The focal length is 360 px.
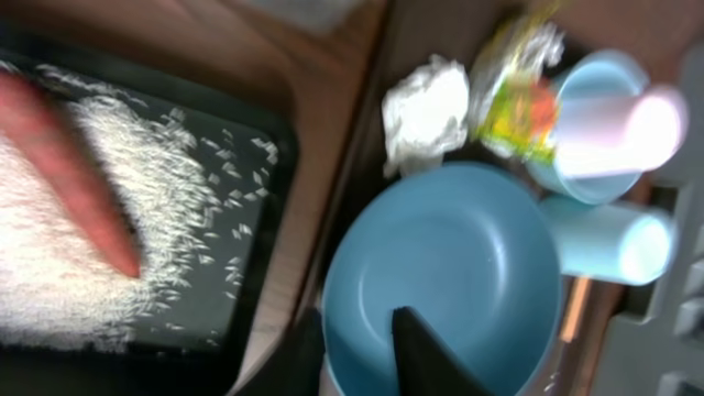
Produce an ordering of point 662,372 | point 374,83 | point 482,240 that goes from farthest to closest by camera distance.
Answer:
point 662,372 → point 482,240 → point 374,83

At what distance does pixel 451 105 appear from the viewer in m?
0.259

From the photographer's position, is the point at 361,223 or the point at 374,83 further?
the point at 374,83

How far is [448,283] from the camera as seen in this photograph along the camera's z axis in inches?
11.90

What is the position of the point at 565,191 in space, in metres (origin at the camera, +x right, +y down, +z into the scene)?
(0.176, -0.006, 0.296)

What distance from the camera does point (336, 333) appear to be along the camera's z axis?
259 mm

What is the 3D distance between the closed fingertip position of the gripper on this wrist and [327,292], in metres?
0.152

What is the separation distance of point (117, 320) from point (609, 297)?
454mm

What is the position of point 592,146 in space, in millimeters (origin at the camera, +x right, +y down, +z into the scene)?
(183, -40, 273)

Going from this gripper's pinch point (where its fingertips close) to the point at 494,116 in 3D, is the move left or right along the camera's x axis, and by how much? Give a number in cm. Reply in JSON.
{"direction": "right", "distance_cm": 9.6}

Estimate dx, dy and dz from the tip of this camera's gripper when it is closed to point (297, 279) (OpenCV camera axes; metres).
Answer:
(-0.041, 0.026, 0.171)

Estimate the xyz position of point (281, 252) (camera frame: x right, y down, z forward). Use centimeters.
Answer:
(-5.3, 3.9, 26.0)

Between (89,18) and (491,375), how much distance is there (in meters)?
0.380

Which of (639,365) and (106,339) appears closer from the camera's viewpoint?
(106,339)

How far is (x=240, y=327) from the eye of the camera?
0.807 feet

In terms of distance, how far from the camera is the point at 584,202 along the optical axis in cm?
30.3

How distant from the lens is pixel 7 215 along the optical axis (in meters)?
0.204

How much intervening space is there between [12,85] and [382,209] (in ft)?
0.726

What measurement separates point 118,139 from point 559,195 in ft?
1.163

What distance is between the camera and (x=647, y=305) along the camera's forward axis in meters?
0.359

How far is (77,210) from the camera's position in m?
0.198

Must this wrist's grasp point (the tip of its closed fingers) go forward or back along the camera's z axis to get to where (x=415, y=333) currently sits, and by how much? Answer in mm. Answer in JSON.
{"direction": "back", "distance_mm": 17}

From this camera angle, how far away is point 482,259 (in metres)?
0.307

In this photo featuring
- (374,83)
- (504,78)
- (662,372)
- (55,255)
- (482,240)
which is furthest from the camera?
(662,372)

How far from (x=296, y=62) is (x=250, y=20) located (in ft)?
0.132

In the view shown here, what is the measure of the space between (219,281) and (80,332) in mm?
86

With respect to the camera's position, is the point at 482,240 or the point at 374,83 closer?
the point at 374,83
